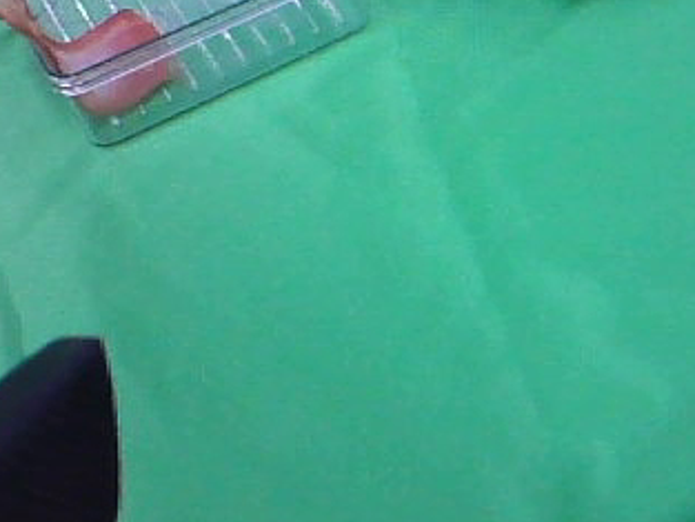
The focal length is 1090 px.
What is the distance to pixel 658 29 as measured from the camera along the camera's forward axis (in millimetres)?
437

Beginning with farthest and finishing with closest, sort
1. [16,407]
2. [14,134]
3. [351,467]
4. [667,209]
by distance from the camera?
1. [14,134]
2. [667,209]
3. [351,467]
4. [16,407]

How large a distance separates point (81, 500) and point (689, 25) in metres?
0.383

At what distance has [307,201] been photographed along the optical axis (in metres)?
0.407

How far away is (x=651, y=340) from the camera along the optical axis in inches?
14.76

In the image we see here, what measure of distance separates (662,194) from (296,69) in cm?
15.2

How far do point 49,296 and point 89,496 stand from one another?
289 mm

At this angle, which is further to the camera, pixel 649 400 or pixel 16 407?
pixel 649 400

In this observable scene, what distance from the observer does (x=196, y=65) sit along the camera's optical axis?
413 millimetres

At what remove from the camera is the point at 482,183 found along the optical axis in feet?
1.335

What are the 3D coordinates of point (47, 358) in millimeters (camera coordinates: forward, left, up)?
(114, 29, -9)

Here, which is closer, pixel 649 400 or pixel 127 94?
pixel 649 400

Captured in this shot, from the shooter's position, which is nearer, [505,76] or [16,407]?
[16,407]

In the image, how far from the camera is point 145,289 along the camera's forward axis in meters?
0.394

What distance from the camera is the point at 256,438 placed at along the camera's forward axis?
0.367 m

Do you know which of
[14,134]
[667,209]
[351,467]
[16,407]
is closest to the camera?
[16,407]

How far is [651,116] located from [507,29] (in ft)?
0.229

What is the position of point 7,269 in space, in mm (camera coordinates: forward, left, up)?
(401, 119, -2)

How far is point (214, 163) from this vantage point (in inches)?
16.42

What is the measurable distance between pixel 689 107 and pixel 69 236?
0.784 feet

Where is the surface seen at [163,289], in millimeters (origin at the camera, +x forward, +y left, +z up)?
(393, 64, -9)

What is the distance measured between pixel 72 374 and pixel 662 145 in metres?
0.339

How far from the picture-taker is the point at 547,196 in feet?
1.322
